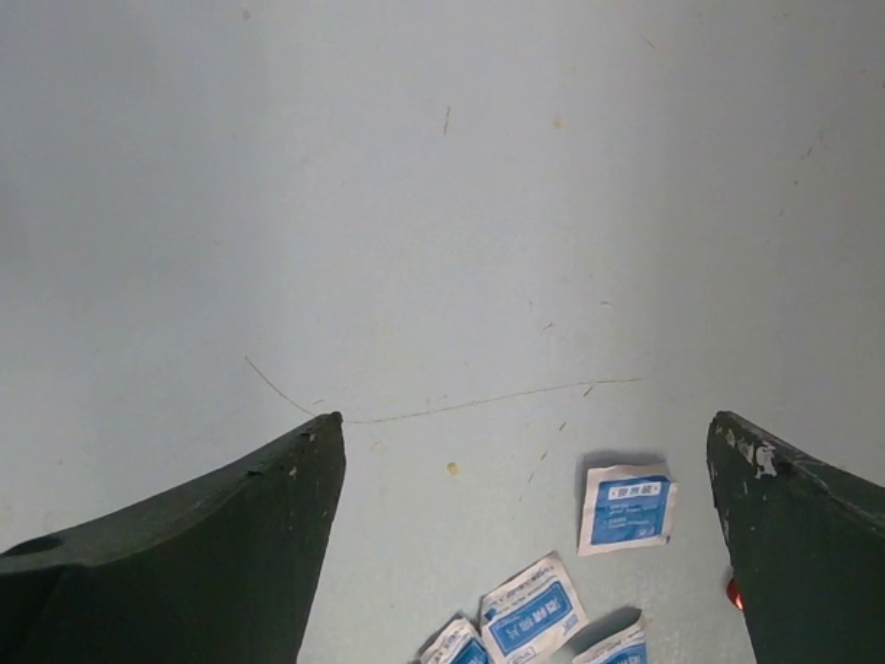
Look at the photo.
Input: Based on the photo, is the packet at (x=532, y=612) too wide to grip with fingers that open to 6 cm? Answer yes or no.
Output: no
Input: what's the camera-frame offset from the packet at (x=532, y=612) to the white-and-blue pack at (x=630, y=492) (left/right, up/down, forward/back)? [centimetres] Count left and down and forward as positive.
Output: [-4.7, -5.7, 0.2]
